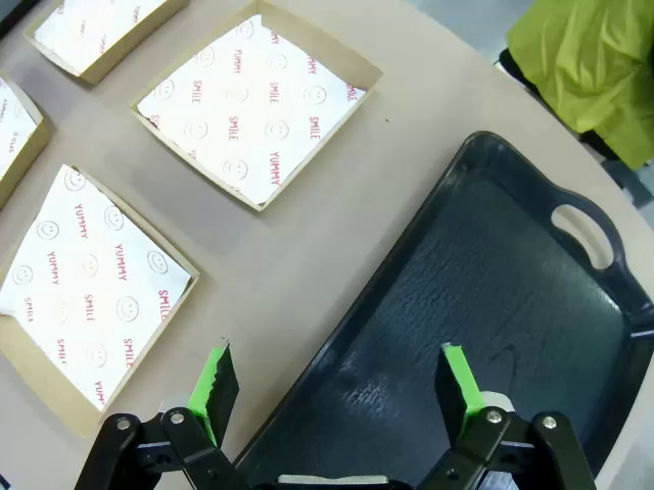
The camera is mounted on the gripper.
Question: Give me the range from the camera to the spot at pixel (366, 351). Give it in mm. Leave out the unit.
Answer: 246

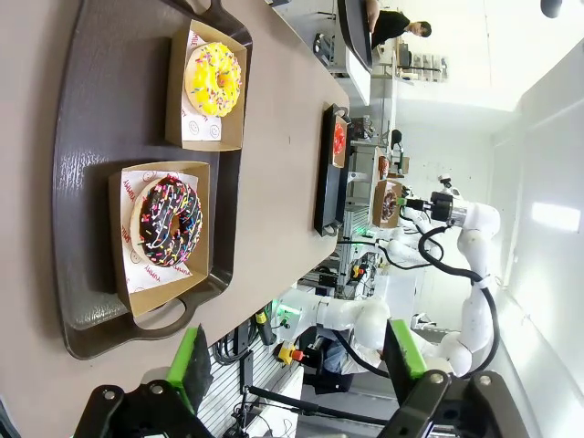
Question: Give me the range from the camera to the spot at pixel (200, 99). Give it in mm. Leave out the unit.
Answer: 349

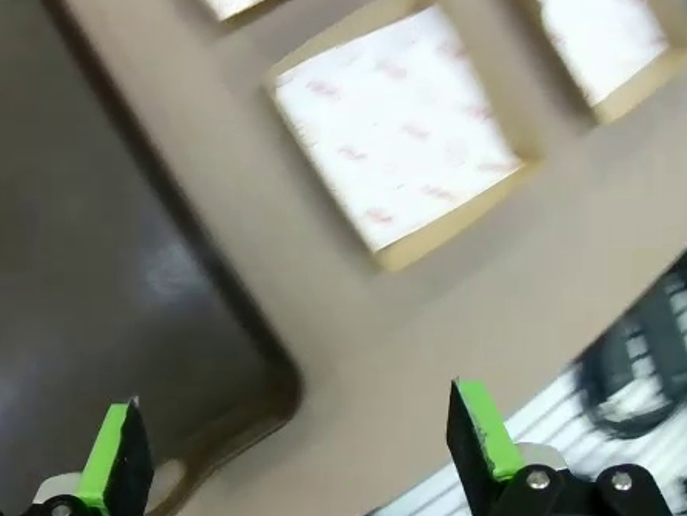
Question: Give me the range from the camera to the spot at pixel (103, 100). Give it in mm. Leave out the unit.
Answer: 326

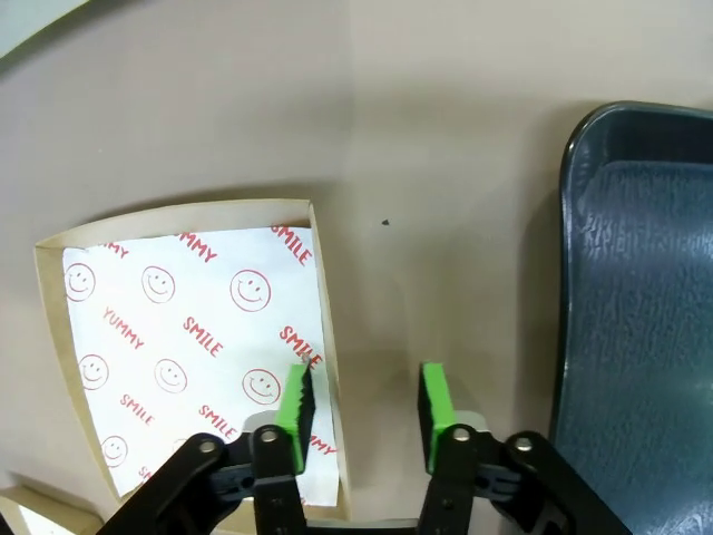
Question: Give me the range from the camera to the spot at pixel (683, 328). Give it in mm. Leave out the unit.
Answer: 142

